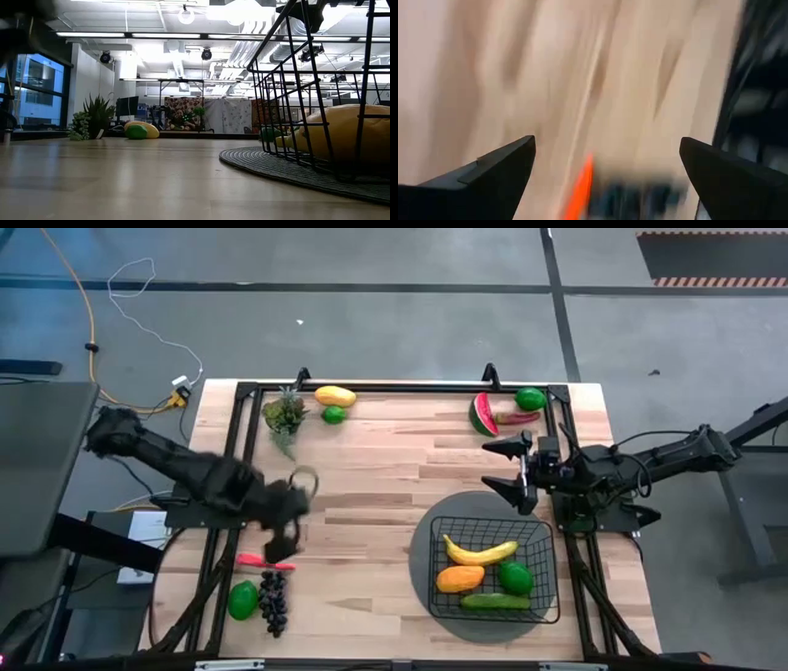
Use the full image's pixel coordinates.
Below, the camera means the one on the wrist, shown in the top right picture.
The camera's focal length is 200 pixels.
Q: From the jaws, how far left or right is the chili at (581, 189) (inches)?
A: Estimate: 1 in to the left.
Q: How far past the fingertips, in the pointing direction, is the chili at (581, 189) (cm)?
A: The chili at (581, 189): 11 cm.
